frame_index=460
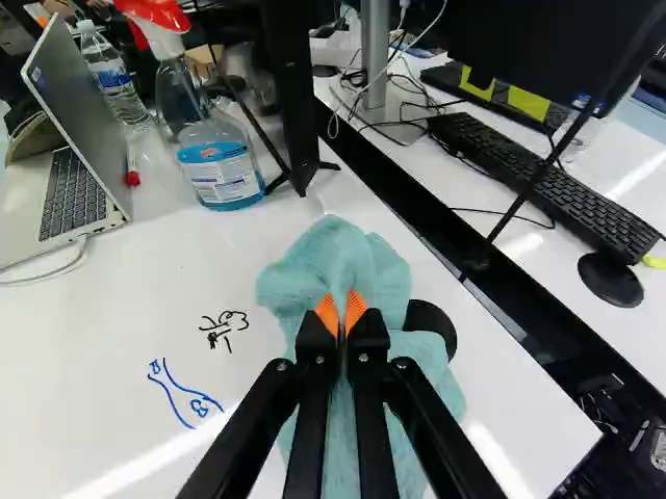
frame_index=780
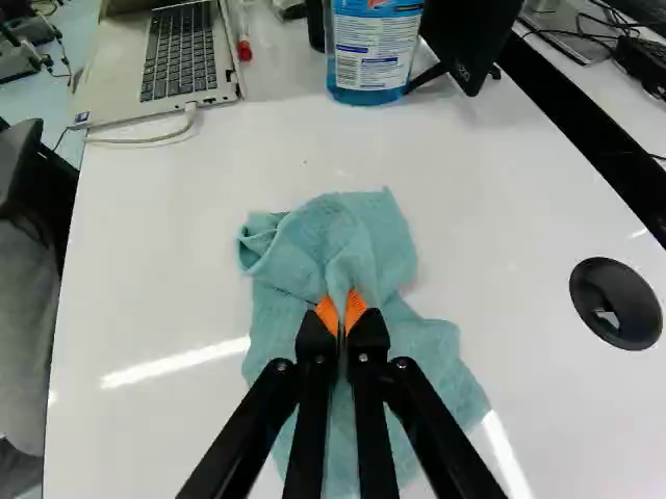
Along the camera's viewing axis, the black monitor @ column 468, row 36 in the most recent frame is 26.3 cm out.
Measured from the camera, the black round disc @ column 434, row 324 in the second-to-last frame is 31.6 cm away.
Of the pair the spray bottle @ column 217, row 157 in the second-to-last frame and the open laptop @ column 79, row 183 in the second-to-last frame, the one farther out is the open laptop.
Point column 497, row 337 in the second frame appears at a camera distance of 21.3 cm.
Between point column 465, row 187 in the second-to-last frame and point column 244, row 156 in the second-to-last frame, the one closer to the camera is point column 244, row 156 in the second-to-last frame.
